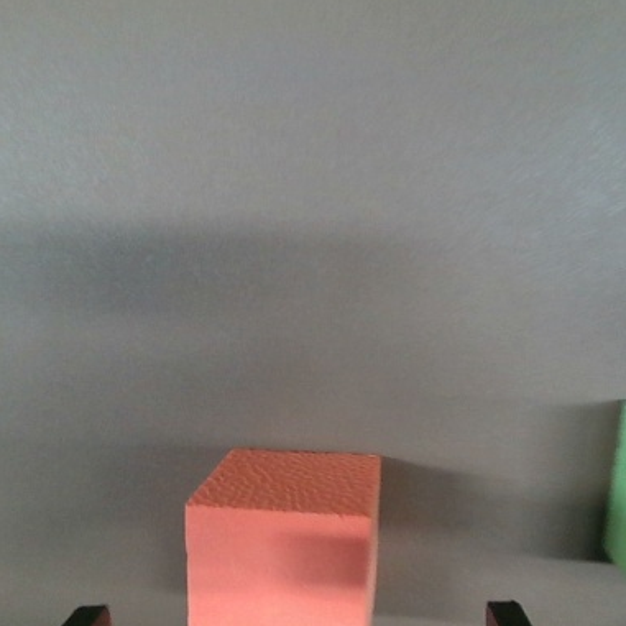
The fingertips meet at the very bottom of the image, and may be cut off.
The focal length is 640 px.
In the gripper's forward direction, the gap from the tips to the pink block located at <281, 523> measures 1 inch.
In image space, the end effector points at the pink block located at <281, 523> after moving up.
